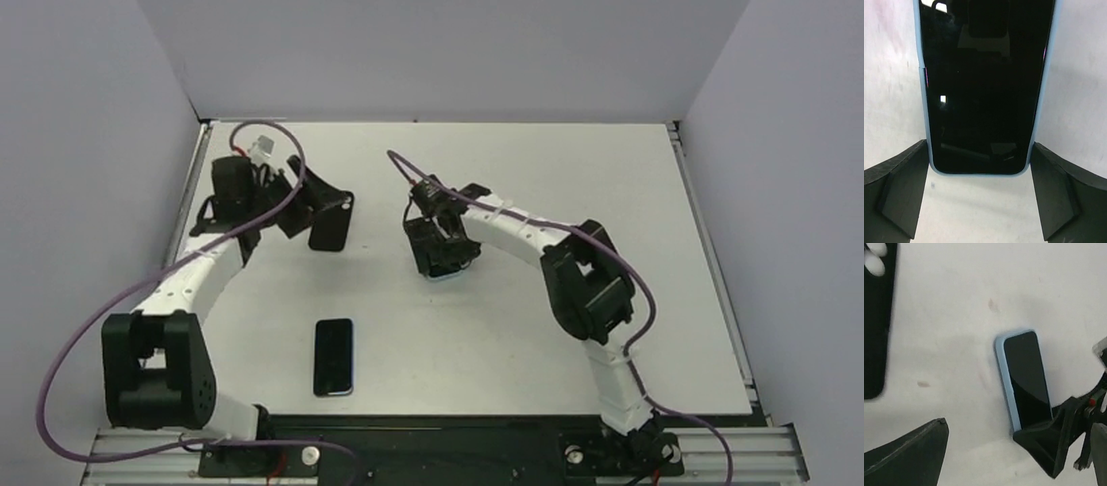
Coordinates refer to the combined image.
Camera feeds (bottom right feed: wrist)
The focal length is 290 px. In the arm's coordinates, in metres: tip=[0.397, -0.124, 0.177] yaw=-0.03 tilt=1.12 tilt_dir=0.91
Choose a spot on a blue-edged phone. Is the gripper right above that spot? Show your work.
Blue-edged phone: at (1028, 380)
Spot straight below the gripper: (880, 404)
Gap right in the picture ≈ 0.185 m
Gap up in the picture ≈ 0.019 m
Picture right, in the arm's axes = (cos(yaw), sin(yaw)) = (cos(-0.03), sin(-0.03)) = (1.000, -0.030)
Picture up, in the arm's axes = (-sin(yaw), cos(yaw)) = (0.030, 1.000)
Move = gap right × picture right + gap up × picture up = 0.185 × (1.000, -0.030) + 0.019 × (0.030, 1.000) = (0.186, 0.013) m
Target = tip + move = (0.397, -0.124) + (0.186, 0.013) = (0.583, -0.111) m
Distance to move = √(0.186² + 0.013²) = 0.186 m
Lined up (within 0.02 m)? 0.186 ≥ 0.02, so no
